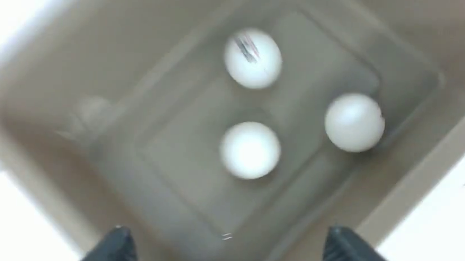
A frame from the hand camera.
<question>What's the grasp width for the white ball at (354,119)? In inches, please. Digits only.</question>
<answer>1.5</answer>
